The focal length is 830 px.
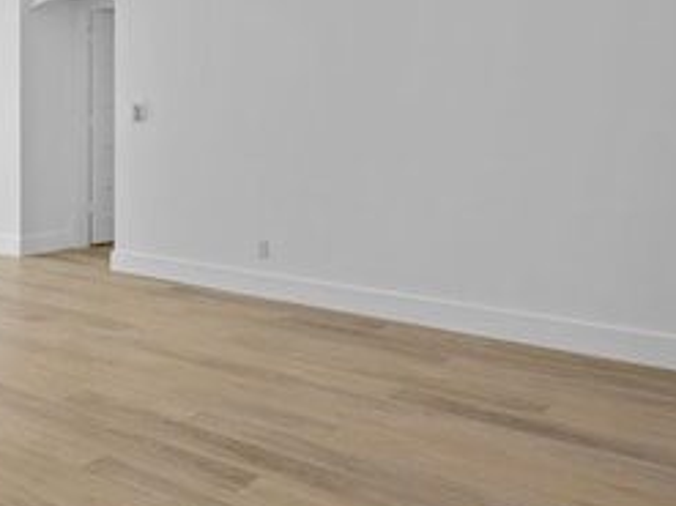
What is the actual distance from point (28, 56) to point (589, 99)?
4.47 meters

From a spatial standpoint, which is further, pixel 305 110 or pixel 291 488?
pixel 305 110

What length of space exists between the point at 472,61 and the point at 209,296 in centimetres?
229

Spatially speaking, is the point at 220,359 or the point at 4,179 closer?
the point at 220,359

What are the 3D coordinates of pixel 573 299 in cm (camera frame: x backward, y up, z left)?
(-467, -20, -116)

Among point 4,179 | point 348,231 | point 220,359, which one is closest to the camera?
point 220,359

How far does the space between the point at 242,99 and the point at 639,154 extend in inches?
96.2

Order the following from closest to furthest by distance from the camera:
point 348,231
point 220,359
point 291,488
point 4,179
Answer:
point 291,488
point 220,359
point 348,231
point 4,179

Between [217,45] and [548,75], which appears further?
[217,45]

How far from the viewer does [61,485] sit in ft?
9.15

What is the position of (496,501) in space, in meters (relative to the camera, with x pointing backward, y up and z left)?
(-2.95, -0.77, -0.47)

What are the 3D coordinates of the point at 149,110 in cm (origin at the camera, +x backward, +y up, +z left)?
(-605, 106, 141)

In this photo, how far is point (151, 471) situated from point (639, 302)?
2.65 meters

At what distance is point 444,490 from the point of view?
9.82 feet

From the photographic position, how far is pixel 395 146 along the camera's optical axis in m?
5.05

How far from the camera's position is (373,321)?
16.9 feet

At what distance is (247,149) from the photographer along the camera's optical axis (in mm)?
5612

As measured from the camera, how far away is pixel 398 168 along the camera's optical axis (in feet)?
16.6

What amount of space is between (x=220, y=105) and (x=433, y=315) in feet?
6.54

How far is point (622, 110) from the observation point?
4417 mm

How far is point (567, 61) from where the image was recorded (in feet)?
14.8

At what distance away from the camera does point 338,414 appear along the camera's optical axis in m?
3.61

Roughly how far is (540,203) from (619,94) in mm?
681
